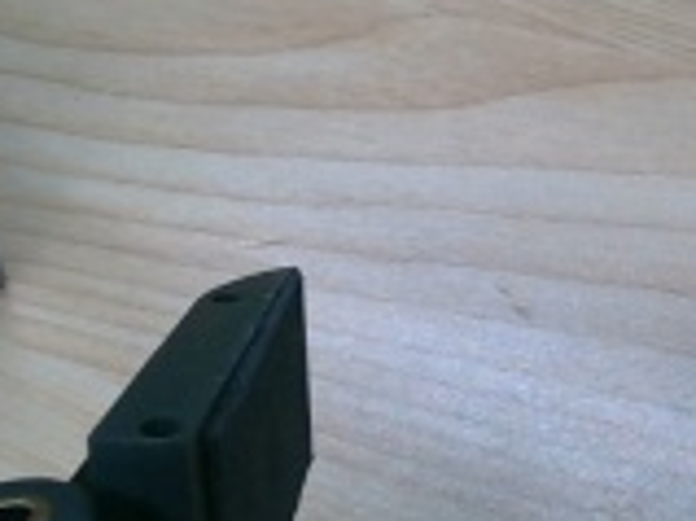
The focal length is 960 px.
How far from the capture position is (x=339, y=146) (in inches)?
6.38

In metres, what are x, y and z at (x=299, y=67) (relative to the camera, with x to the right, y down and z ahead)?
(-0.008, -0.034, 0.175)

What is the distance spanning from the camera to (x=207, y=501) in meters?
0.07

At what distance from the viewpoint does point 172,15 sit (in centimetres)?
19.2

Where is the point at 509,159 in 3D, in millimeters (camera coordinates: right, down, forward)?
(26, -16, 152)

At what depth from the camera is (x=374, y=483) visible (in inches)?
4.94

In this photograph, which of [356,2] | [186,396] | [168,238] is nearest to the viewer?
[186,396]

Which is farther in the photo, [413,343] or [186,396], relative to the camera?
[413,343]

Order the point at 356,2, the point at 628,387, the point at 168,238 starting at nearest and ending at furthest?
the point at 628,387, the point at 168,238, the point at 356,2

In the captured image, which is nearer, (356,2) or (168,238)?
(168,238)

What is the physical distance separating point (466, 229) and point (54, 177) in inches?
2.91

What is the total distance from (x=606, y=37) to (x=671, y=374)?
6.7 centimetres

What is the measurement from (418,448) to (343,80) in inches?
2.85

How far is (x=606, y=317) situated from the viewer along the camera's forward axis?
0.432 ft

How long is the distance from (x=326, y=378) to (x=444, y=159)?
42mm

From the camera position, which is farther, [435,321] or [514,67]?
[514,67]

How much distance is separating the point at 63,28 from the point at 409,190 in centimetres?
8.5

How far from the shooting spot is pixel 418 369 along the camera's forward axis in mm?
134

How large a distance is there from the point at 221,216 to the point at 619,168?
64 millimetres

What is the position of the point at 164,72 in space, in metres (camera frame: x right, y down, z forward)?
(-0.033, -0.034, 0.183)

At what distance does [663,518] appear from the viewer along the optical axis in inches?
4.47

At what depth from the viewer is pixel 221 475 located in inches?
2.86

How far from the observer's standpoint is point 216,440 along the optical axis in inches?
2.85
